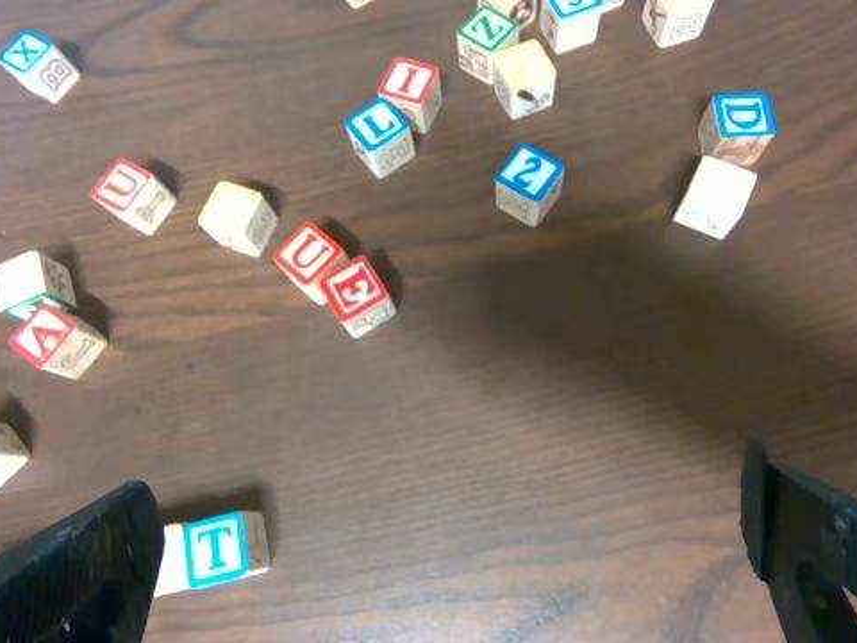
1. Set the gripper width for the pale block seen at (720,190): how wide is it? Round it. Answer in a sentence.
For the pale block seen at (720,190), the width is 0.03 meters.
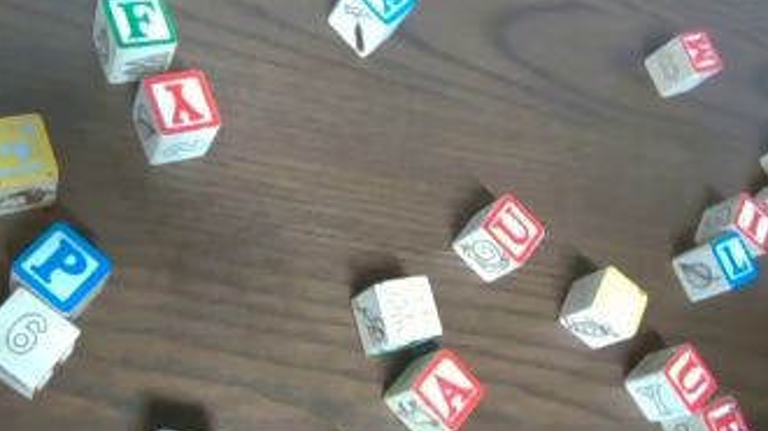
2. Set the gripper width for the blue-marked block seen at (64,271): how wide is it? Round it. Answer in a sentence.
For the blue-marked block seen at (64,271), the width is 0.03 meters.
